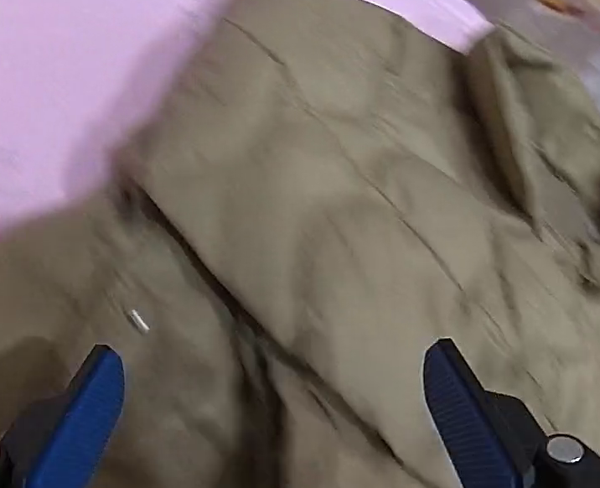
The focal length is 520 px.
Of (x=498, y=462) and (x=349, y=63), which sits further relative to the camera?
(x=349, y=63)

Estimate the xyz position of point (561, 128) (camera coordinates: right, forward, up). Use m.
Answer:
(0.199, 0.347, 0.084)

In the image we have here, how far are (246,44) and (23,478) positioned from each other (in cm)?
21.4

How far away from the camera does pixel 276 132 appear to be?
0.221 m

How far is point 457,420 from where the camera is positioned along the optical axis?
0.311 feet

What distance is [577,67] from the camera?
446 millimetres

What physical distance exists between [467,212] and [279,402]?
155 millimetres

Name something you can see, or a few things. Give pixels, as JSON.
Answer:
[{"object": "khaki quilted jacket", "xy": [355, 295]}]

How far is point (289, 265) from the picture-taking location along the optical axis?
19.6 centimetres

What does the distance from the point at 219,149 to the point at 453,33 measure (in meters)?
0.278

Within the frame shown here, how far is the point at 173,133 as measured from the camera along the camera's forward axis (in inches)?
7.61

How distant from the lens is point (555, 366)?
0.280 metres

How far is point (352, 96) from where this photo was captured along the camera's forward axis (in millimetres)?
261

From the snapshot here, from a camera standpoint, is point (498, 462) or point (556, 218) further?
point (556, 218)

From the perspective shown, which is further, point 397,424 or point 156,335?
point 397,424

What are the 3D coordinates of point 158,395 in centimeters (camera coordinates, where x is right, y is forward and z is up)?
(-4.6, 16.0, -5.0)

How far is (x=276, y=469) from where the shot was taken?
167 mm

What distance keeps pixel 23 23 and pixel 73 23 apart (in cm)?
2.6
